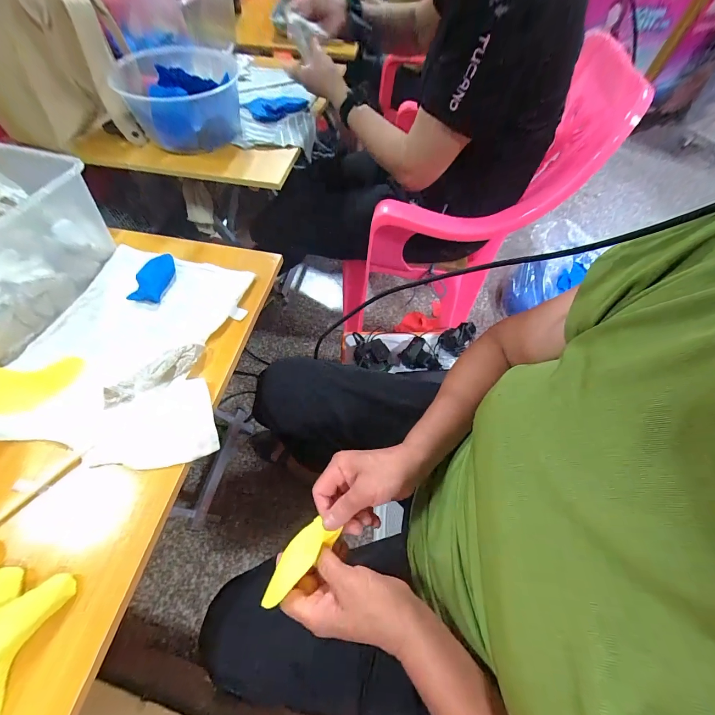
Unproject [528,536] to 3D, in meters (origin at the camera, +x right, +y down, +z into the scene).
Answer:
(0.110, 0.115, 0.203)

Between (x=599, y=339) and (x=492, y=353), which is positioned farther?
(x=492, y=353)

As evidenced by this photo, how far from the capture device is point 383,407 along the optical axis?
826mm

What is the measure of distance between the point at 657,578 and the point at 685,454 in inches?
2.32

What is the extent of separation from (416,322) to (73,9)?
96.8 centimetres

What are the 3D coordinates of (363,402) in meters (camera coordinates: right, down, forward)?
(0.015, 0.118, 0.824)

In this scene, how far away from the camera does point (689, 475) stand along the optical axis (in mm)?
149

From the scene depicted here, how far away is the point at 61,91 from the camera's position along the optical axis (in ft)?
1.86

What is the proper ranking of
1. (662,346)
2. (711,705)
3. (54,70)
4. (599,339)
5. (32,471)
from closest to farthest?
(711,705) → (662,346) → (599,339) → (32,471) → (54,70)

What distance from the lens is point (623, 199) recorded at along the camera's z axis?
1.53 m

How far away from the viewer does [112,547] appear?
0.33 meters

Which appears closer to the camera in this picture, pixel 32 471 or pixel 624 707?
pixel 624 707

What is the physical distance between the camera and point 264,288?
1.656 ft

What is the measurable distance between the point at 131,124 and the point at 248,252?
37.1cm

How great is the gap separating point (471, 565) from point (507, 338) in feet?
0.80

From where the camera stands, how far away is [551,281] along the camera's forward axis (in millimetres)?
1071

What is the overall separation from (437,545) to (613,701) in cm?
18.0

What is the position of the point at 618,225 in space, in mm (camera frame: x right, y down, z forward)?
(1243, -627, 1504)

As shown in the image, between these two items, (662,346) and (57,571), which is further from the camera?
(57,571)

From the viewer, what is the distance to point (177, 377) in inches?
16.26

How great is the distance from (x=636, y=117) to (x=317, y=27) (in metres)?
0.63

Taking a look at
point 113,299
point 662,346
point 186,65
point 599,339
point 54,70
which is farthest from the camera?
point 186,65

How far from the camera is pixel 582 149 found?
592mm
